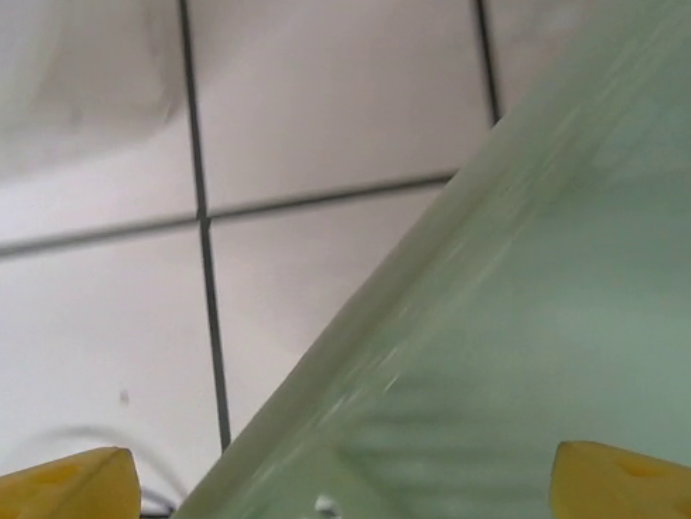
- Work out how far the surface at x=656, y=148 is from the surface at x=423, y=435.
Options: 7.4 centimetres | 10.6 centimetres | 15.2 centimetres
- 10.6 centimetres
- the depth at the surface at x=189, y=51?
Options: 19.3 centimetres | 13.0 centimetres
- 19.3 centimetres
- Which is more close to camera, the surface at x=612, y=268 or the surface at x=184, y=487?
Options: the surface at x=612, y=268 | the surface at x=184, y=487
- the surface at x=612, y=268
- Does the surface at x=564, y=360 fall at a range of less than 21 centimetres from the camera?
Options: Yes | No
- Yes
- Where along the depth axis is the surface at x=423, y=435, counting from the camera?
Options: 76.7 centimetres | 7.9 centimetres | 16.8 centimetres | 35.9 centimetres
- 16.8 centimetres
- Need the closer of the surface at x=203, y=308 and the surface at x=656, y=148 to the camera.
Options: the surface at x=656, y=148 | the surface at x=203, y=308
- the surface at x=656, y=148
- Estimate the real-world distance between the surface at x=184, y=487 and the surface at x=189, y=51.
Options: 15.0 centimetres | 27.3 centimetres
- 15.0 centimetres
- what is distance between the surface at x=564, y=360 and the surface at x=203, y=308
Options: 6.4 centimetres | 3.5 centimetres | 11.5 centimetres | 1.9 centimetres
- 11.5 centimetres
